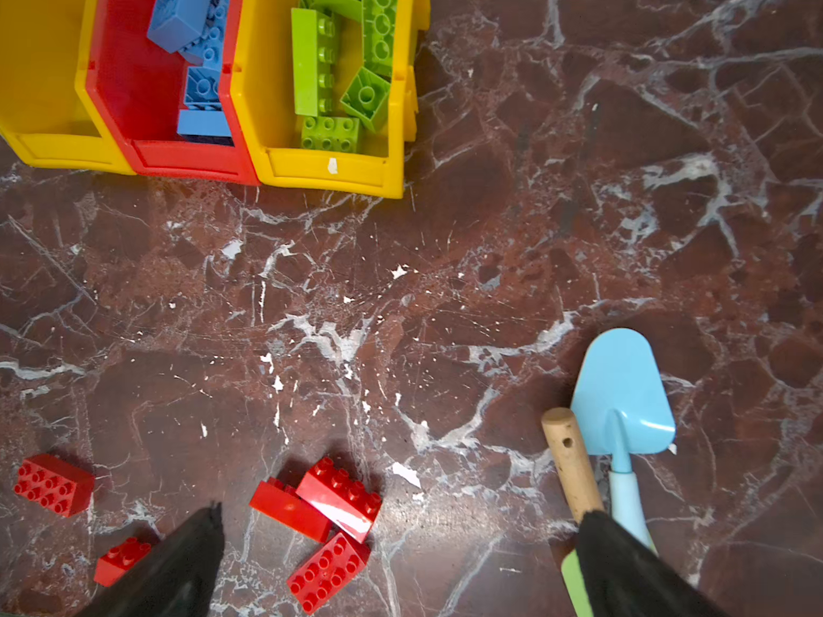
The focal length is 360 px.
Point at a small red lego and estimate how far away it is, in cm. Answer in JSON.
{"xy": [338, 561], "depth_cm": 29.1}
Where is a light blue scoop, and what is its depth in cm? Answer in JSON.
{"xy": [620, 403], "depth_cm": 26.6}
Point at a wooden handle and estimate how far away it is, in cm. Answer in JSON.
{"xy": [563, 436], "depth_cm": 24.8}
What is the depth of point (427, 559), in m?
0.297
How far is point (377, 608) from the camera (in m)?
0.303
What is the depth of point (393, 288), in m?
0.308
